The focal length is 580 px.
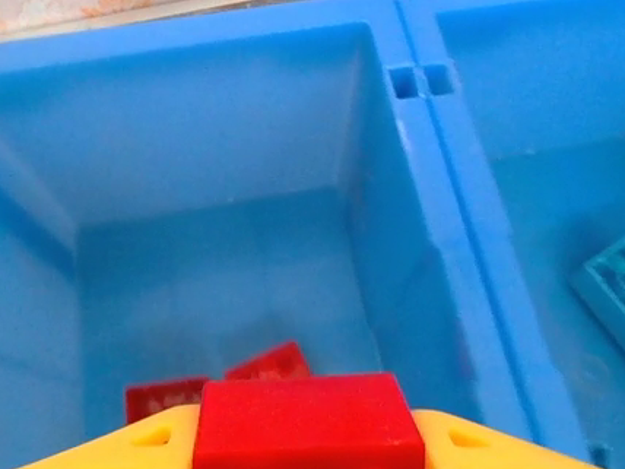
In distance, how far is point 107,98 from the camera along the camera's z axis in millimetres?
187

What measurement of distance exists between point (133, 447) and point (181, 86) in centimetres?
13.9

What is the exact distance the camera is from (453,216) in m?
0.156

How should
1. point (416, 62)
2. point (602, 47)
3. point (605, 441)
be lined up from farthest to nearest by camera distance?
point (605, 441), point (602, 47), point (416, 62)

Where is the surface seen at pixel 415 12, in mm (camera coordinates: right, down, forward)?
(33, -71, 182)

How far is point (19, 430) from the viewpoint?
0.180 m

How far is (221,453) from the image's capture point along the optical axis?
7.2 cm

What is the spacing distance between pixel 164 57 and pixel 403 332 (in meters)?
0.122

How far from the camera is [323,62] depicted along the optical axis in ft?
0.629

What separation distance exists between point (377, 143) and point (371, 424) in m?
0.131

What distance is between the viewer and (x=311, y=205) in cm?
27.5

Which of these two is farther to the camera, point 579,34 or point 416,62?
point 579,34

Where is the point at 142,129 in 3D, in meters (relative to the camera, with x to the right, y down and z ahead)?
(-0.061, -0.038, 0.206)

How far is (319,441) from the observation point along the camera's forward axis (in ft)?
0.244

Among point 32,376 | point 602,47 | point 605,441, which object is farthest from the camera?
point 605,441

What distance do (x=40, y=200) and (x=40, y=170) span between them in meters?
0.017

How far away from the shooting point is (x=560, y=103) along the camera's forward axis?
249mm

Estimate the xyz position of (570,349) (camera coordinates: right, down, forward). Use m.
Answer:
(0.114, 0.051, 0.255)

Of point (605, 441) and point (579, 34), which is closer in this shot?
point (579, 34)

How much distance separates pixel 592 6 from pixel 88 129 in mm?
179

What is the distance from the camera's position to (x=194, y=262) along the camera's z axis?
263 mm

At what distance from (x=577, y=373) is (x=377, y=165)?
135mm

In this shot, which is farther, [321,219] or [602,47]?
[321,219]
